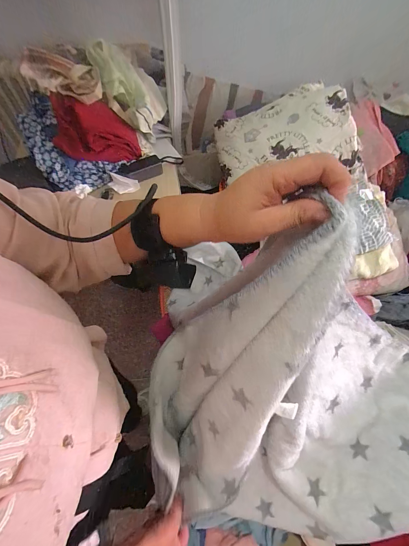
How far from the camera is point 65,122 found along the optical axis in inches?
30.42

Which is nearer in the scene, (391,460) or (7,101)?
(391,460)

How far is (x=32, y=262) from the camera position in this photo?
26.4cm

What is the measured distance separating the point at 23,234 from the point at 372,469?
69.5 cm

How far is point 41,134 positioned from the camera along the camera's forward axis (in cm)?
76.9

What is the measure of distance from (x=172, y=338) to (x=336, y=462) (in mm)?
406

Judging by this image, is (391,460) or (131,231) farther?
(391,460)

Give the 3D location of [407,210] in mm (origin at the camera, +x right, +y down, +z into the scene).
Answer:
(672, -207, 802)

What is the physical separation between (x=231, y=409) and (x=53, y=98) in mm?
1019

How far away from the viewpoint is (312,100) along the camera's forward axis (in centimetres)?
81.5

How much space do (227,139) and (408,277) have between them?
0.784 metres

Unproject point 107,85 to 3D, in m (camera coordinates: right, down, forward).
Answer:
(-0.331, -0.639, 0.829)

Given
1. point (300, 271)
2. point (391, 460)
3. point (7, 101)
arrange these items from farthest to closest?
point (7, 101) → point (391, 460) → point (300, 271)

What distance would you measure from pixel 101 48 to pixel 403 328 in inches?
51.26

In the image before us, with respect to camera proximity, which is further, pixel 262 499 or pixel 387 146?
pixel 387 146

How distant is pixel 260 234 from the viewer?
0.204 metres

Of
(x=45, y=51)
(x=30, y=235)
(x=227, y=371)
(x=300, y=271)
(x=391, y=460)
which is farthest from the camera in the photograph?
(x=45, y=51)

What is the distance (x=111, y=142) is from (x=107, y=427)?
78.0 centimetres

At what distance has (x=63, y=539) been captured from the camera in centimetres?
21.2

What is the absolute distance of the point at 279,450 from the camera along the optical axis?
0.433 m

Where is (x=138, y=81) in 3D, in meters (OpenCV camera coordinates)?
(-0.228, -0.667, 0.845)

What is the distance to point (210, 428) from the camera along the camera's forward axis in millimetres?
429

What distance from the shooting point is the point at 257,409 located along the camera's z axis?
12.64 inches
